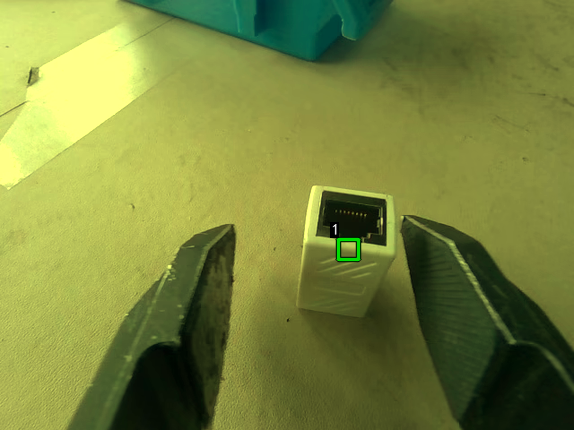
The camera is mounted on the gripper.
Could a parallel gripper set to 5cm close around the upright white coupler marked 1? yes
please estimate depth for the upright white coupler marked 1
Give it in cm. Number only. 7.8
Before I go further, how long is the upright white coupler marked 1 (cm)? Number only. 3.6
